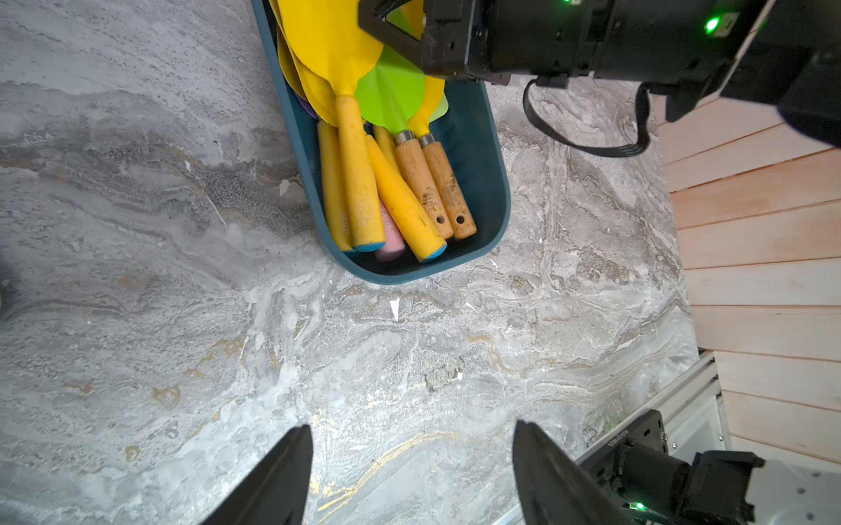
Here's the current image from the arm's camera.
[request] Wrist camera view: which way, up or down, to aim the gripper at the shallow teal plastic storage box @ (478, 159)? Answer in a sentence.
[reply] As shown by the wrist cam, the gripper reaches the shallow teal plastic storage box @ (478, 159) in aim by moving up.
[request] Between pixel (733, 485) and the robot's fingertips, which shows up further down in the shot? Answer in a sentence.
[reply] Pixel (733, 485) is further down in the shot.
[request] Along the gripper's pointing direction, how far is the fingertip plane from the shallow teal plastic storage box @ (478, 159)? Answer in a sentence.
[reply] The shallow teal plastic storage box @ (478, 159) lies ahead of the gripper tips, along the gripper axis, by 20 cm.
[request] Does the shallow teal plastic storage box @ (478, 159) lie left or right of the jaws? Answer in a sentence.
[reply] To center on the shallow teal plastic storage box @ (478, 159), the arm must translate right.
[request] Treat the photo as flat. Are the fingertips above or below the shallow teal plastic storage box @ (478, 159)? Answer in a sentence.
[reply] In the photo, the fingertips are below the shallow teal plastic storage box @ (478, 159).
